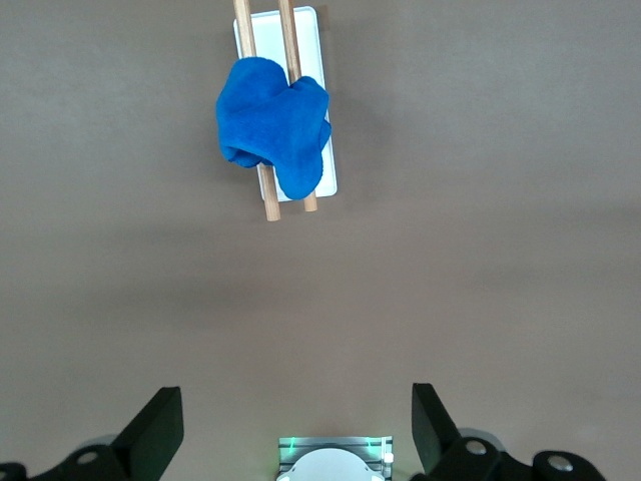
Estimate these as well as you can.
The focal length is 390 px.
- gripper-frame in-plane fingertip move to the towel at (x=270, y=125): left: 3.5 centimetres; up: 14.8 centimetres
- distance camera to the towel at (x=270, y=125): 32.9 centimetres
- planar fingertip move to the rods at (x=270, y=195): left: 4.7 centimetres; up: 9.2 centimetres
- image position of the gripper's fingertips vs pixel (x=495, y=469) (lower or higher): higher
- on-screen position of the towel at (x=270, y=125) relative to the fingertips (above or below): above
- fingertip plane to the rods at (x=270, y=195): 26.5 centimetres
